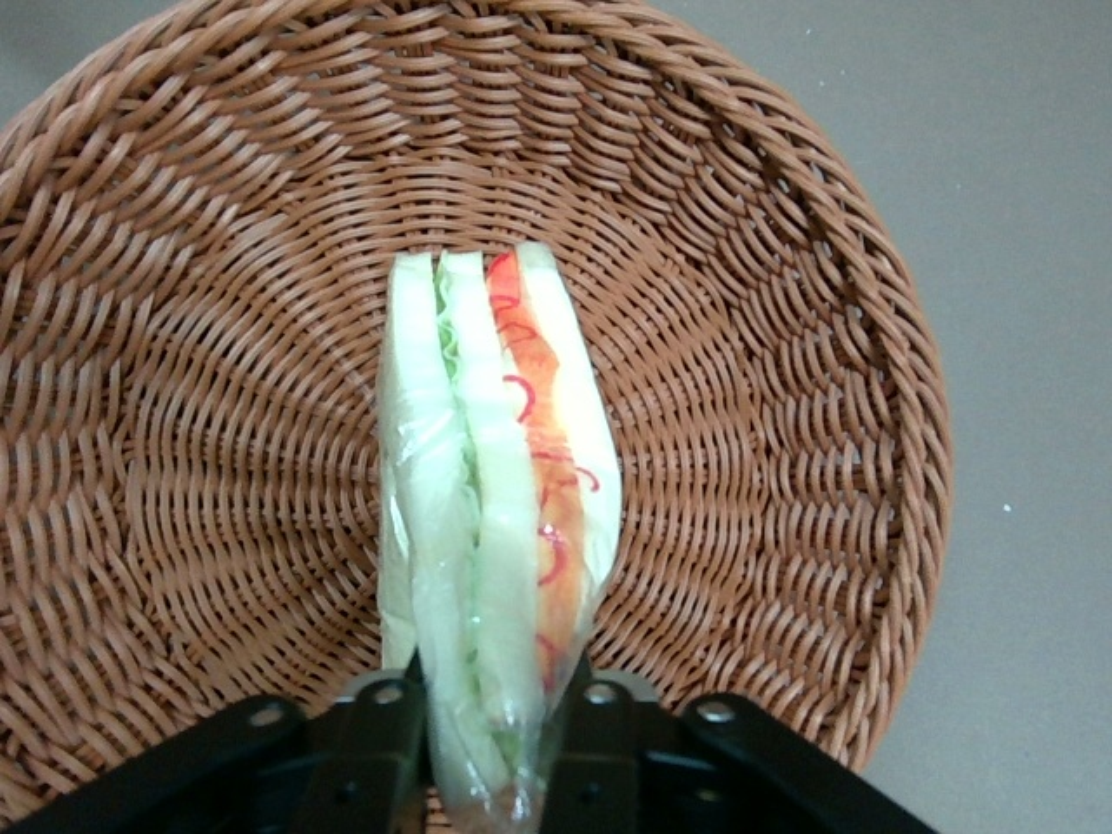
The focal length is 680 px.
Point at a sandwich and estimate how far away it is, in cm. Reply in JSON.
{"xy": [497, 556], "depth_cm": 13.6}
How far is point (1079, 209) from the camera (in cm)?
25.9
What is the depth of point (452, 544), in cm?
13.7
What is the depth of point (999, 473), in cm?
26.0
